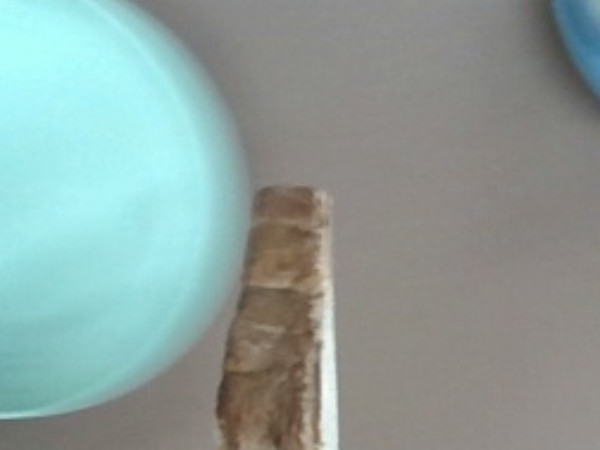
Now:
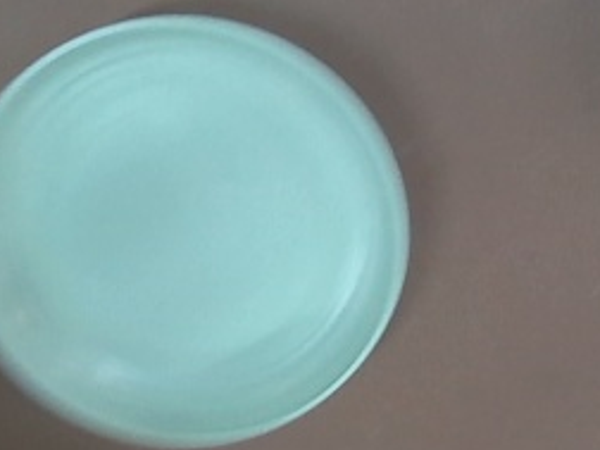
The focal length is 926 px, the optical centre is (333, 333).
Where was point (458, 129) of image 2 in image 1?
[286, 108]
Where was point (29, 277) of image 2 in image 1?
out of view
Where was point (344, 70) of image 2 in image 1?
[171, 34]
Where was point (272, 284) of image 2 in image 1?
[85, 254]
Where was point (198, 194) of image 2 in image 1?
[7, 151]
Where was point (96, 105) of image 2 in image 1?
out of view
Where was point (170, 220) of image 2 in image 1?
out of view
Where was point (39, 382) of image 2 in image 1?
out of view
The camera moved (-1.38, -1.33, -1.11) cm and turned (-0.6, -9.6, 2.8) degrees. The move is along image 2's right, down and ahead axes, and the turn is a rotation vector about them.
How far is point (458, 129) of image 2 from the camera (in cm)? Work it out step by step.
Same point in image 1: (286, 108)
Lens distortion: small
Without the rotation = (286, 108) rotated by (0.6, 9.6, -2.8) degrees = (430, 95)
Parallax in y = 95 − 129 = -34 px
Pixels from centre = 95 − 333 = -238 px
Depth = (focal length × move down − pixels from centre × move ahead) / parallax = (926 × (-1.33) − (-238) × (-1.11)) / (-34) = (-1231.58 − 264.18) / (-34) = -1495.76 / (-34) = 44.0 cm
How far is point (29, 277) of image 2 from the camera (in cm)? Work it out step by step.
Same point in image 1: out of view, so can't triangulate
Depth ≈ 42.3 cm
